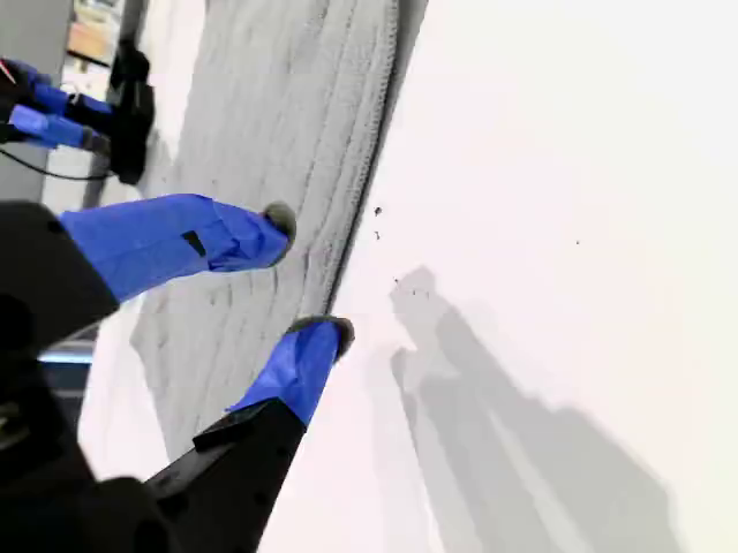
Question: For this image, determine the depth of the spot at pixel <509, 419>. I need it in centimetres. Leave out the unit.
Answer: 11.9

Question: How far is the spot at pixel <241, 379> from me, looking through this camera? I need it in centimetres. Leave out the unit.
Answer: 24.6

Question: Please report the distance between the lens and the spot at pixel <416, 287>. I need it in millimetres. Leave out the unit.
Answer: 152

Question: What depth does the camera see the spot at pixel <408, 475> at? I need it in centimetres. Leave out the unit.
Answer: 14.4

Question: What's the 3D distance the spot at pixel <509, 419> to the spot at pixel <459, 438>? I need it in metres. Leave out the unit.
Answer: 0.017

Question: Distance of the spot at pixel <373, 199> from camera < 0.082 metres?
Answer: No.

